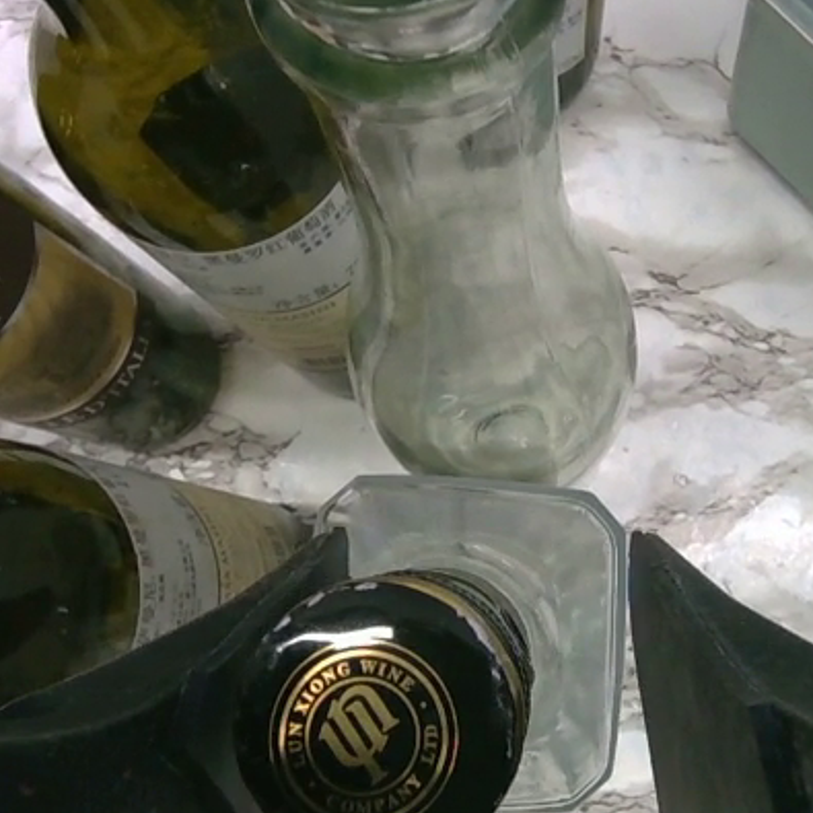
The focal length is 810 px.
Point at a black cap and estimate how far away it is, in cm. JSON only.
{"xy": [383, 696], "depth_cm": 7.9}
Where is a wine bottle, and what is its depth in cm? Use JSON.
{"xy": [178, 126], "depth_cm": 16.8}
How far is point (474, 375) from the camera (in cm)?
16.9
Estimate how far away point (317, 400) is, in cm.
36.7
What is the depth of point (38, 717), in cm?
7.2
